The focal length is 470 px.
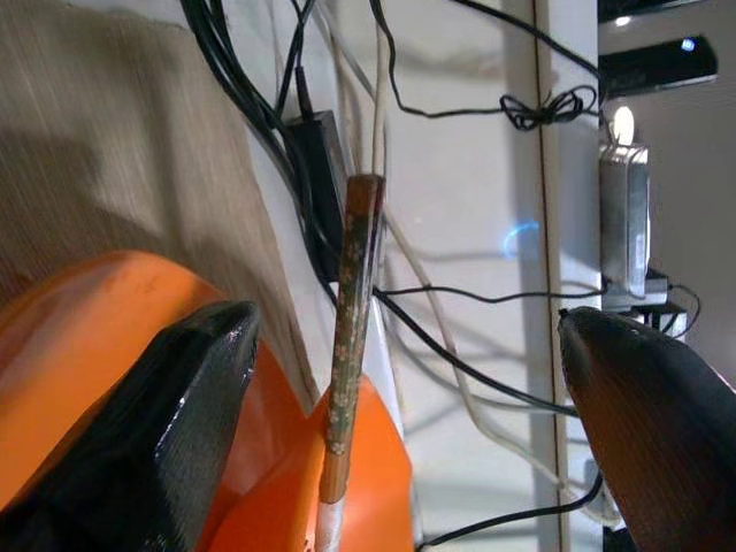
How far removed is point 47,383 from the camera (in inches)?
4.27

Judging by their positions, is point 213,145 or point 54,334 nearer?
point 54,334

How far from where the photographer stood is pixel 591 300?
419 millimetres

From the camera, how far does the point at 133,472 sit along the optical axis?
0.058m

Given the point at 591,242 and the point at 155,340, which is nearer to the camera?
the point at 155,340

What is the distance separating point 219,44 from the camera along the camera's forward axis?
23.3 cm

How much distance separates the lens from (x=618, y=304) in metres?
0.481

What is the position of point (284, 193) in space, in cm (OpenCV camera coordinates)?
(-6.3, -6.8, 33.9)

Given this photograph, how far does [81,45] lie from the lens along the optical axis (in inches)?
5.80

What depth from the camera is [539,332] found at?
464mm

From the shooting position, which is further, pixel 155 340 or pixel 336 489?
pixel 336 489

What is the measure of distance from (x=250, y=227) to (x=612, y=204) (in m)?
0.289

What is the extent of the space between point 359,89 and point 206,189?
22.2cm

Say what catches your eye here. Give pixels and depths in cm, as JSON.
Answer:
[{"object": "chopsticks", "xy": [351, 299], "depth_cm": 11.8}]

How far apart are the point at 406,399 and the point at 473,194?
238mm

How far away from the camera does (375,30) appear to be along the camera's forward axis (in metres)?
0.372

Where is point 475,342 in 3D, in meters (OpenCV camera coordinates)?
(0.108, 0.058, 0.476)

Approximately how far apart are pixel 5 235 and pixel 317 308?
0.915 feet
